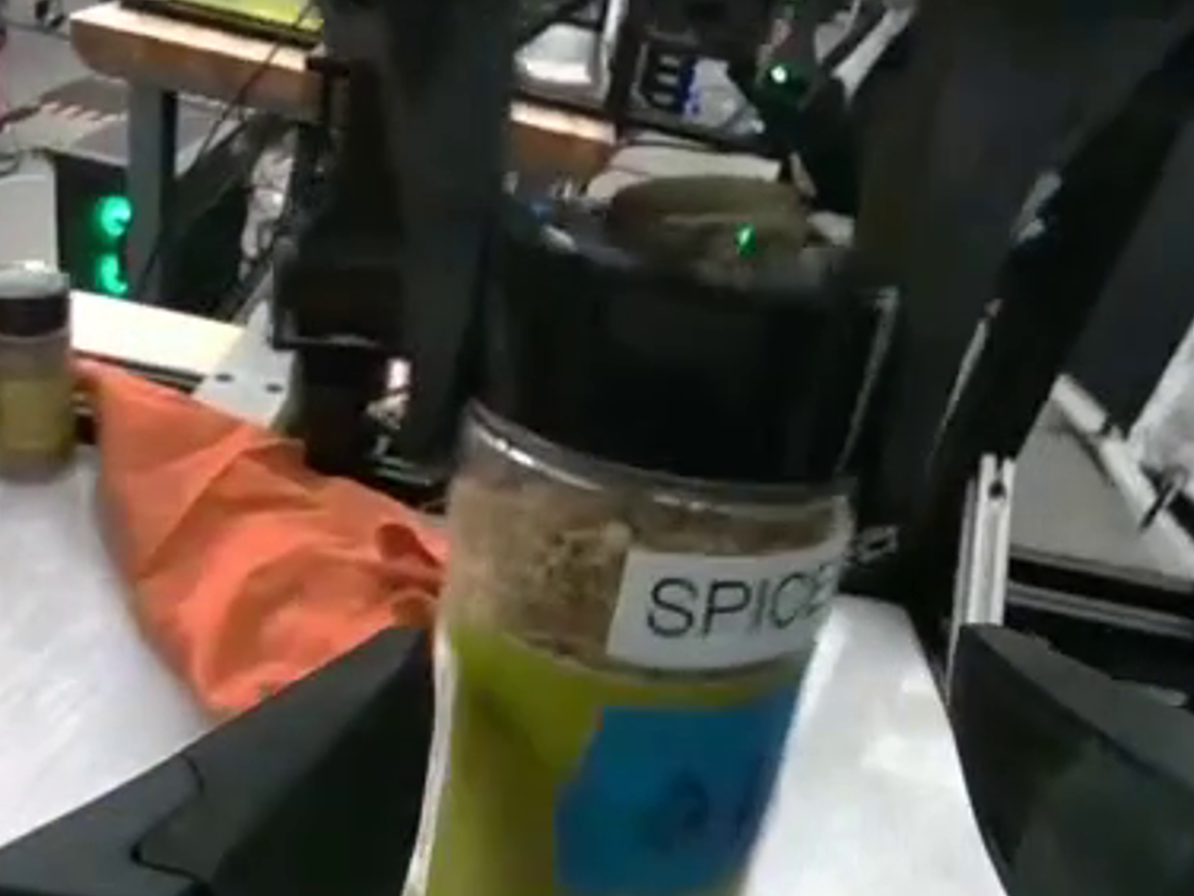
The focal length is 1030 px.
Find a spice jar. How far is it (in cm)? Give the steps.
Pixel: (20, 297)
Endpoints: (18, 264), (28, 477)
Apparent span = sqrt((28 - 18)**2 + (477 - 264)**2) = 213 px
Physical span ~ 11.0 cm
Depth = focal length * physical span / apparent span = 1030 * 11.0 / 213 = 53.2 cm
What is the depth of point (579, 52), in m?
1.761
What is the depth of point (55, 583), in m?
0.481
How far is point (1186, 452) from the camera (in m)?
2.891
